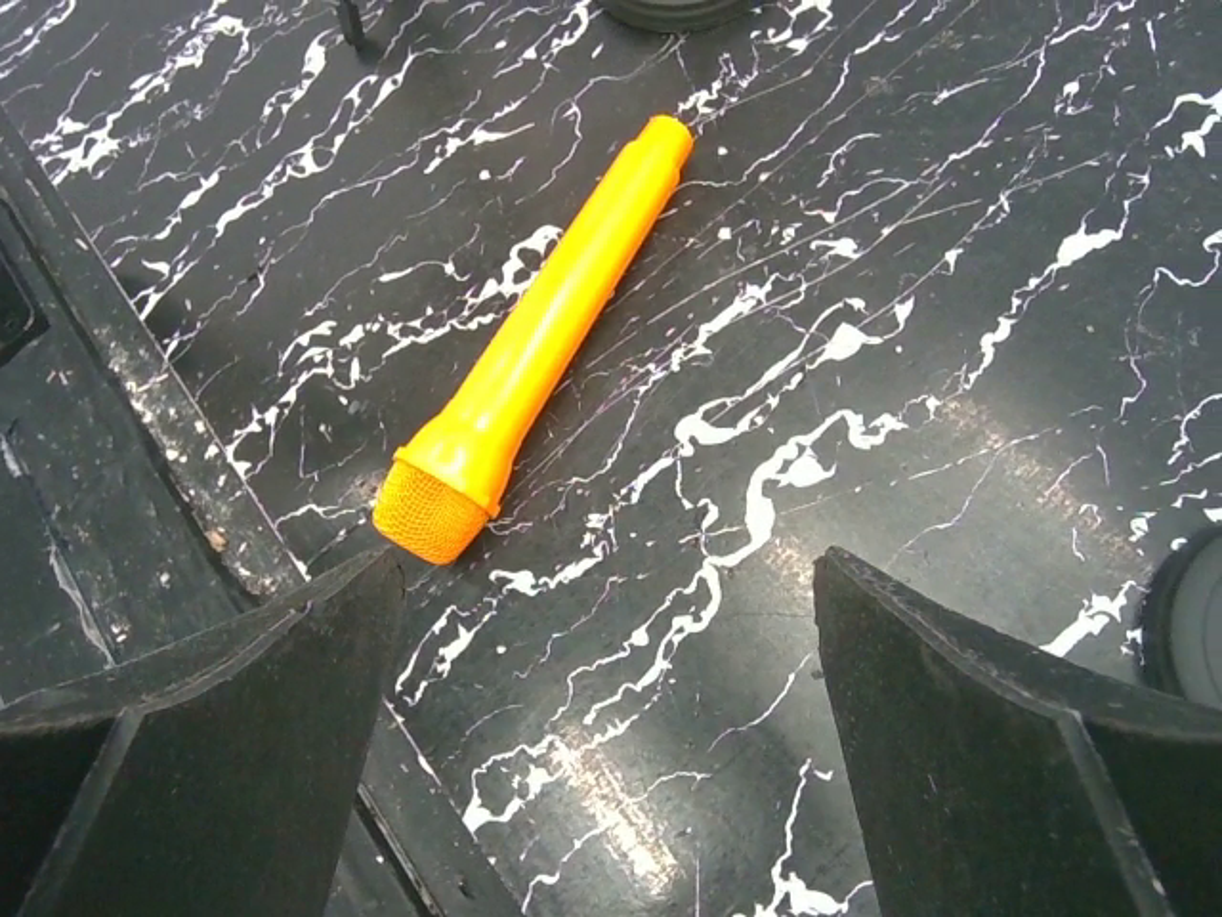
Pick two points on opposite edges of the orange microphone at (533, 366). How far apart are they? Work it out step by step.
True size ≈ 21.4 cm
Endpoints: (400, 544), (679, 173)
Apparent size = sqrt((679 - 400)^2 + (544 - 173)^2) = 464 px
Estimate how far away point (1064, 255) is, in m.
0.322
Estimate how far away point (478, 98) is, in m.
0.418
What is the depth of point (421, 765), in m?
0.312
